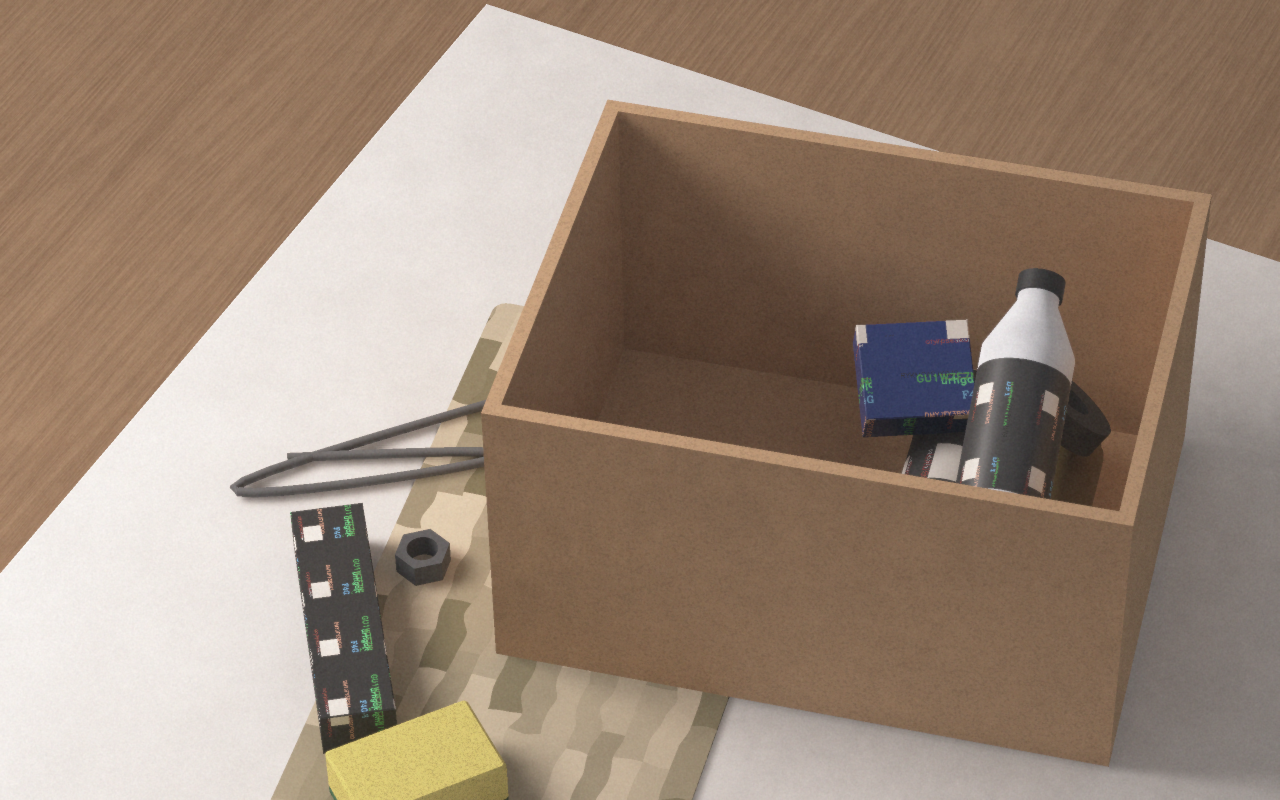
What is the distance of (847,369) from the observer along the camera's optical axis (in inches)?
109.60

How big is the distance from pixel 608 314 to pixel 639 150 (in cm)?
12.5

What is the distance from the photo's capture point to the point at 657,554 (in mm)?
2524

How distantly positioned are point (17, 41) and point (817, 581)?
202.0 centimetres

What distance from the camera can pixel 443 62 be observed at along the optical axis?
10.020 ft

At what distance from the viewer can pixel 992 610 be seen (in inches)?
97.72

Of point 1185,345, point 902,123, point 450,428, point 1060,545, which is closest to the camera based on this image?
point 1060,545

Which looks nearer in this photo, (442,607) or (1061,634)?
(1061,634)

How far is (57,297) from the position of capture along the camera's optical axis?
4.03 meters

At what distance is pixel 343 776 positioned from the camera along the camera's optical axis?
8.235ft

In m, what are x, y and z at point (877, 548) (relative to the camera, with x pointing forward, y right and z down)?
(2.470, 0.144, 0.090)

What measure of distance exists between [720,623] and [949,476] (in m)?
0.20

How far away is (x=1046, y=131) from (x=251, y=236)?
820 millimetres

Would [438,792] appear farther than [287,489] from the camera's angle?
No

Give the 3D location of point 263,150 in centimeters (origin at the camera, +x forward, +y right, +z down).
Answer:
(417.7, -38.6, -25.6)

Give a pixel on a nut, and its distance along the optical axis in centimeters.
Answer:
[423, 547], 268.9 centimeters

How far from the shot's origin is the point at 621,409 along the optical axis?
278.2 cm

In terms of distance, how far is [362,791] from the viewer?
8.207 feet
